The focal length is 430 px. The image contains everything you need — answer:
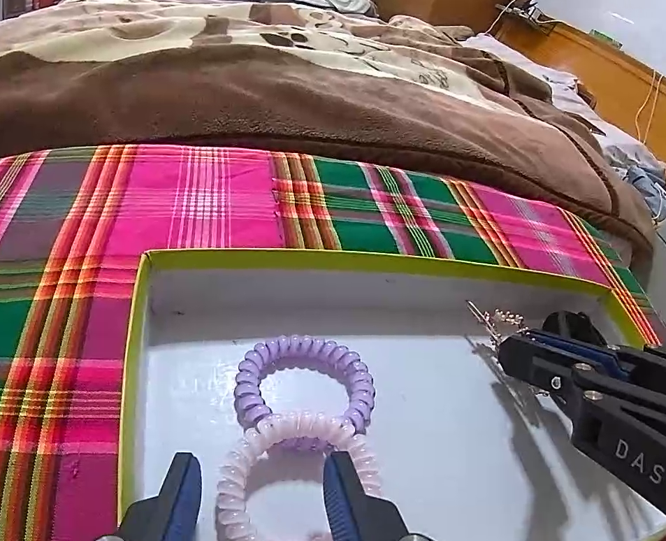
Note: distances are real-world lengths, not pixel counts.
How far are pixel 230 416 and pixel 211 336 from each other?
38mm

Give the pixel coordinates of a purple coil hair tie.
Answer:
[306,347]

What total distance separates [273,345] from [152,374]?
0.161 feet

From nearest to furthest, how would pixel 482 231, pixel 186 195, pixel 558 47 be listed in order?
pixel 186 195 → pixel 482 231 → pixel 558 47

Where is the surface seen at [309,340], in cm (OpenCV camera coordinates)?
(-1.0, 2.8, 17.2)

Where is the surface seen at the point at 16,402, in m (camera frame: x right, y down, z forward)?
(-0.118, 0.046, 0.124)

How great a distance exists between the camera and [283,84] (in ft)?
2.044

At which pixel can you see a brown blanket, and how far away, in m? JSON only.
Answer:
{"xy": [236, 88], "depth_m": 0.587}

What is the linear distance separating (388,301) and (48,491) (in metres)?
0.164

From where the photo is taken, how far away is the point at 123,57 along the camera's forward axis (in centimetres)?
56.2

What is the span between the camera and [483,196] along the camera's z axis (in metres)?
0.357

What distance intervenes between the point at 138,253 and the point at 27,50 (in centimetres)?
62.4

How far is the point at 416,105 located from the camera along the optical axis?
73.5 cm

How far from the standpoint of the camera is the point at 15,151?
0.439m

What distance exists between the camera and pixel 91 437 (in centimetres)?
12.5

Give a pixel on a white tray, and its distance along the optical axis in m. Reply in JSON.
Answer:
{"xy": [411, 312], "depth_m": 0.208}

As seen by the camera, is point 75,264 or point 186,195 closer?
point 75,264

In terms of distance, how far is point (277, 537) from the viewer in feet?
0.383

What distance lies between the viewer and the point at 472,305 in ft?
0.713

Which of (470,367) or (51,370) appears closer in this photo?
(51,370)
